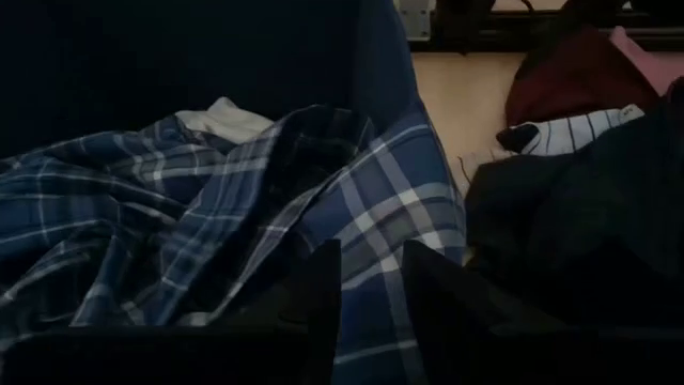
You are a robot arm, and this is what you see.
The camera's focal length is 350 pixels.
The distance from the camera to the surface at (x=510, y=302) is 3 in.
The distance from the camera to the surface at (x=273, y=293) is 3 in.
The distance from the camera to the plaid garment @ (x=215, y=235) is 7 in.
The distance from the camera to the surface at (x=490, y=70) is 19 in.
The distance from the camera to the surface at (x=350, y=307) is 4 in.
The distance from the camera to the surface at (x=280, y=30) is 10 in.
